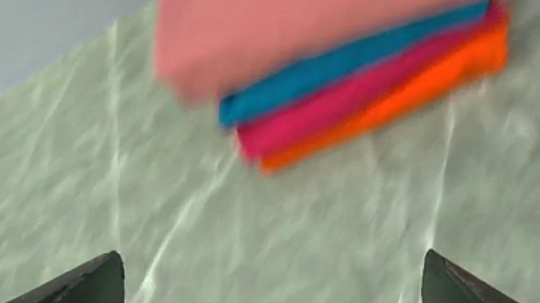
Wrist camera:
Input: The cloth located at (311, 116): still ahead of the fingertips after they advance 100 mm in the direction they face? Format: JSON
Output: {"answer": true}
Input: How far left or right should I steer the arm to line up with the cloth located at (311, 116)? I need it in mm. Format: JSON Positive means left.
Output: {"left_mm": -19}
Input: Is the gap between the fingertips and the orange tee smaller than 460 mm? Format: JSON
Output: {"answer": true}
